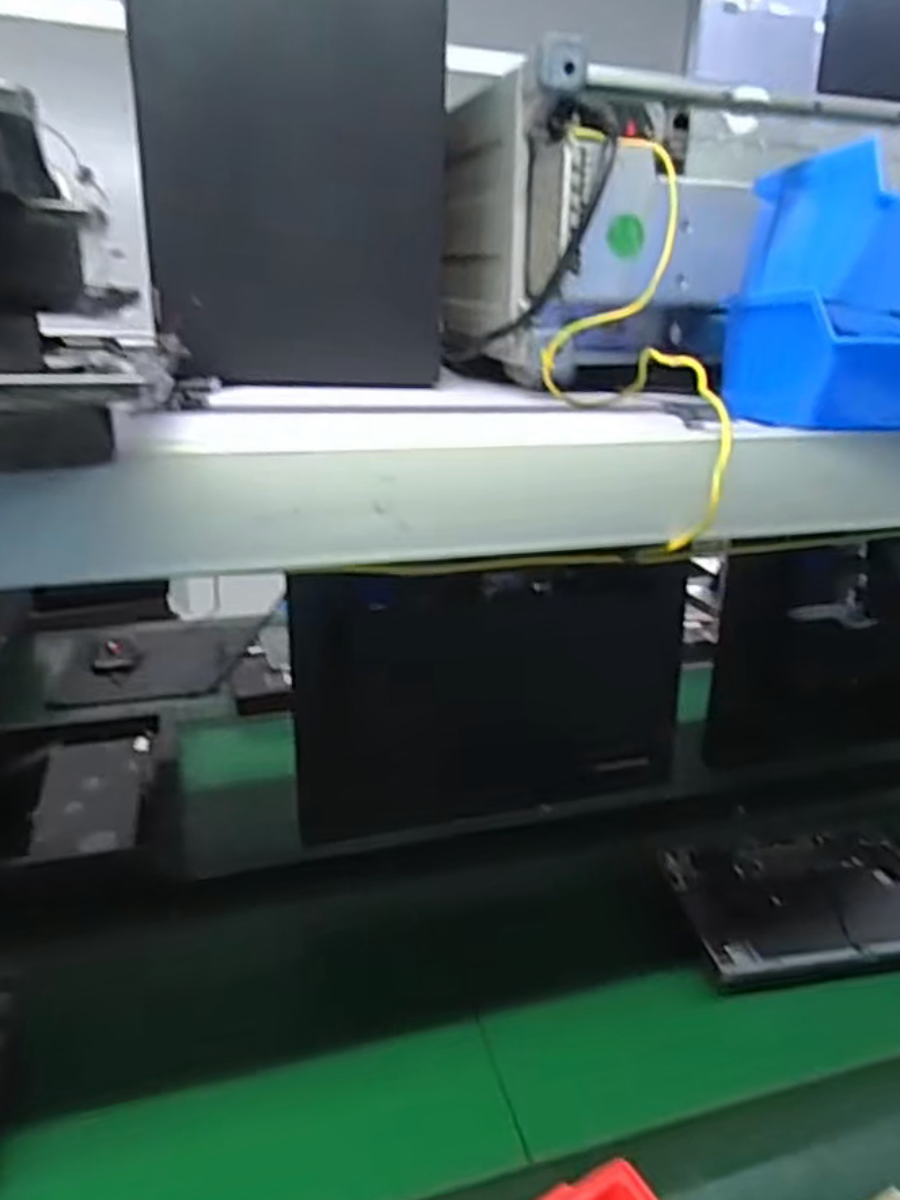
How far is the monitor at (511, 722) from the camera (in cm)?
76.6
